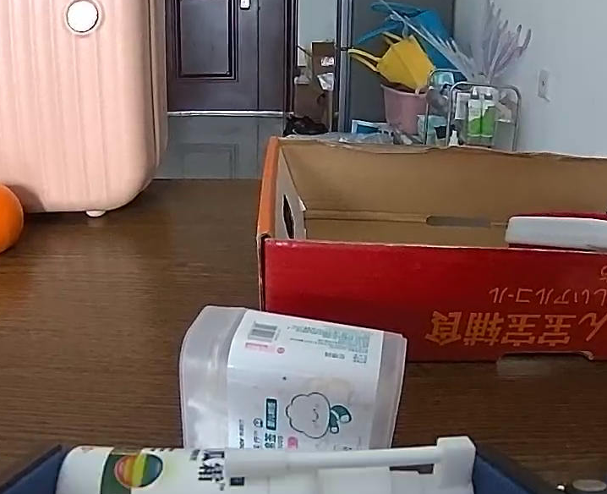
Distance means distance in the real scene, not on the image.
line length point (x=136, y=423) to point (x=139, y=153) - 11.2 inches
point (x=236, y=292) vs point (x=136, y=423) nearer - Point (x=136, y=423)
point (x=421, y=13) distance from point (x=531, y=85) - 30.7 inches
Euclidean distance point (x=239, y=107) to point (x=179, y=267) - 177.8 inches
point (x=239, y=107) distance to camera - 189.2 inches
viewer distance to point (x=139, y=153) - 20.1 inches
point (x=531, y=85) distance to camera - 76.6 inches
